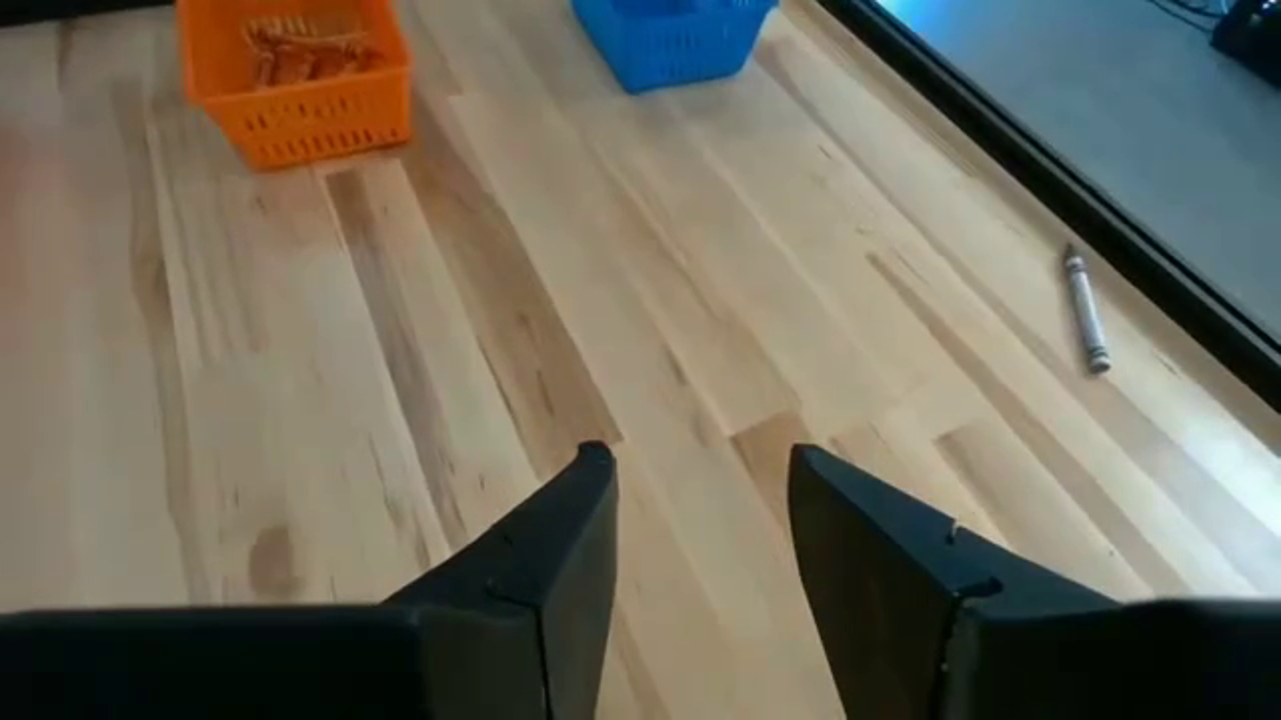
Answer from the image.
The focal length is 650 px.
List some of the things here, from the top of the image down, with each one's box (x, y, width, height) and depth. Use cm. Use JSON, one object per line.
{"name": "orange plastic basket", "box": [178, 0, 232, 170], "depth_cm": 35.5}
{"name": "blue plastic basket", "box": [572, 0, 205, 94], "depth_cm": 41.4}
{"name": "gray crayon", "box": [1065, 246, 46, 128], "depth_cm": 35.8}

